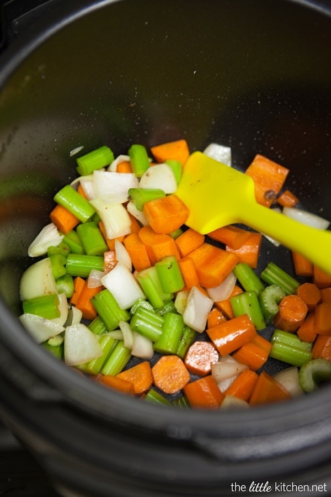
- I'm wondering whether the orange carrot chunk at (266, 179) is less wide than 4 centimetres. Format: JSON
- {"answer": true}
- Compute the real length of the green celery piece at (94, 160). Give it in cm. Format: JSON
- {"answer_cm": 2.6}
- need width of the green celery piece at (94, 160)
Give it in cm. Format: JSON
- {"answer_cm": 1.2}
- How long is the orange carrot chunk at (266, 179) from one end to the other? Give it in cm. Format: JSON
- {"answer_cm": 3.5}
